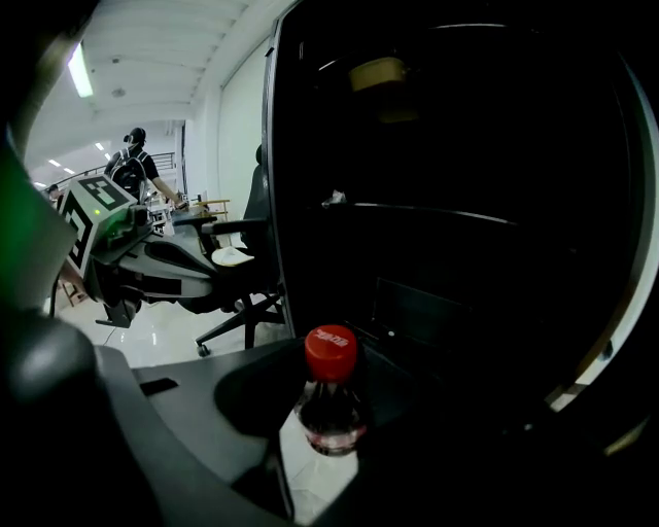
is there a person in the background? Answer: yes, there's someone standing in the background.
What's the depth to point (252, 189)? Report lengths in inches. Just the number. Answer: 36.1
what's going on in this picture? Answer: a gripper's camera looks at a small bottle with a red top in front of a dark cabinet-like space, with a bright room, an office chair and a person off to the left.
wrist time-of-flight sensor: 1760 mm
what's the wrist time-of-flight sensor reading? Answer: 1760 mm
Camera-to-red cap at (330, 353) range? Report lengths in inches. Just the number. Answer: 3.1
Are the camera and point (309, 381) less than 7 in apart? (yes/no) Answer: Yes
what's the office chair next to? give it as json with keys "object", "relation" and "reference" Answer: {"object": "office chair", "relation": "next to", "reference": "dark cabinet-like space"}
